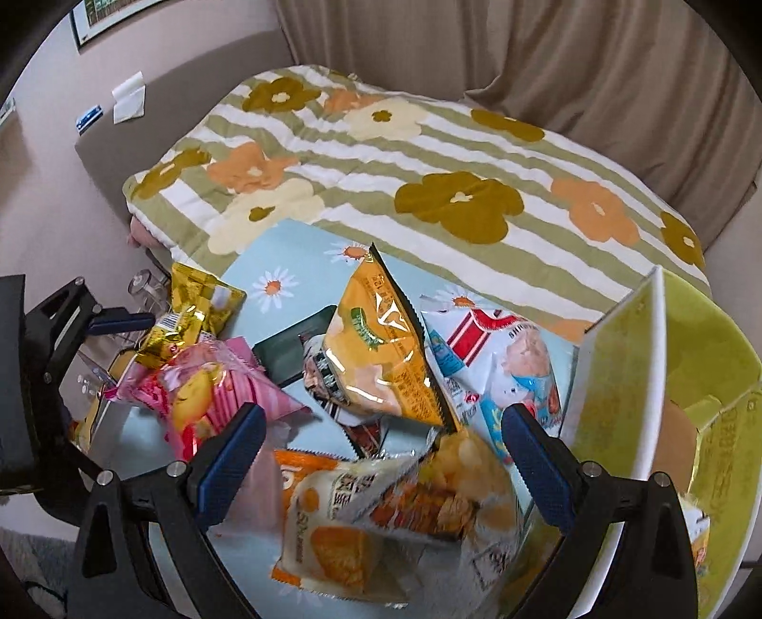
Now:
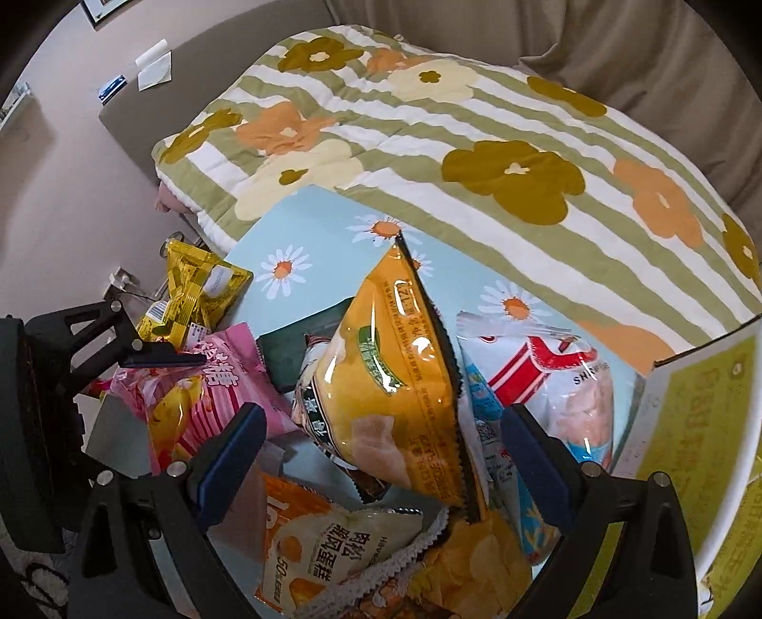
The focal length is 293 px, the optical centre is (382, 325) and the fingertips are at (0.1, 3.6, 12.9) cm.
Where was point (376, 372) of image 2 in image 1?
[365, 336]
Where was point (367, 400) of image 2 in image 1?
[362, 355]
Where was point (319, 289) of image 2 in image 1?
[306, 301]
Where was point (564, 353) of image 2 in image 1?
[499, 317]
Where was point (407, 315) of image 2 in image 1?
[383, 298]
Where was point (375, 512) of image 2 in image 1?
[374, 462]
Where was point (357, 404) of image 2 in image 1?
[355, 358]
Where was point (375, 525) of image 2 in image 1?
[377, 470]
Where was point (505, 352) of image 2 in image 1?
[455, 319]
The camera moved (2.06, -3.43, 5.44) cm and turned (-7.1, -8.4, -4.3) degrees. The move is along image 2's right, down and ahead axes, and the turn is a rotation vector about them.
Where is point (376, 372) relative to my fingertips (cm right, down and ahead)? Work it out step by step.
Same point in image 1: (365, 336)
Lens distortion: small
Without the rotation = (365, 336) rotated by (7.1, 8.4, 4.3) degrees = (409, 300)
Parallax in y = 300 − 372 = -72 px
Pixels from centre = 300 − 325 = -25 px
Depth = (focal length × move down − pixels from centre × move ahead) / parallax = (293 × (-3.43) − (-25) × 5.44) / (-72) = (-1004.99 − (-136)) / (-72) = -868.99 / (-72) = 12.1 cm
Right of the camera = (x − centre x) × depth / focal length = (376 − 382) × 12.1 / 293 = -0.2 cm
Down from the camera = (y − centre y) × depth / focal length = (372 − 325) × 12.1 / 293 = 1.9 cm
From the fingertips = (right, down, depth) − fingertips = (-0.2, 1.9, 12.1) − (0.1, 3.6, 12.9) = (-0.3, -1.7, -0.8) cm
Between the fingers? no
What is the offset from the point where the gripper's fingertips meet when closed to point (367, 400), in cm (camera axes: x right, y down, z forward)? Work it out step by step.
Same point in image 1: (362, 355)
Lens distortion: small
Without the rotation = (362, 355) rotated by (7.1, 8.4, 4.3) degrees = (404, 319)
Parallax in y = 319 − 400 = -81 px
Pixels from centre = 319 − 325 = -6 px
Depth = (focal length × move down − pixels from centre × move ahead) / parallax = (293 × (-3.43) − (-6) × 5.44) / (-81) = (-1004.99 − (-32.64)) / (-81) = -972.35 / (-81) = 12.0 cm
Right of the camera = (x − centre x) × depth / focal length = (367 − 382) × 12.0 / 293 = -0.6 cm
Down from the camera = (y − centre y) × depth / focal length = (400 − 325) × 12.0 / 293 = 3.1 cm
From the fingertips = (right, down, depth) − fingertips = (-0.6, 3.1, 12.0) − (0.1, 3.6, 12.9) = (-0.7, -0.5, -0.9) cm
Between the fingers? yes
